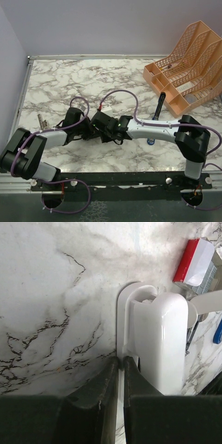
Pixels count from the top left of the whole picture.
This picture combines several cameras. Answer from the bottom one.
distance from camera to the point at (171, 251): 15 cm.
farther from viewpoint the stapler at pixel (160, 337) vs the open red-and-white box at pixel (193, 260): The open red-and-white box.
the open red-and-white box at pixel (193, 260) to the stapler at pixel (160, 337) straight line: 8 cm.
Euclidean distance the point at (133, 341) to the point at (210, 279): 13 cm.
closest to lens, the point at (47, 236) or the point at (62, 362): The point at (47, 236).
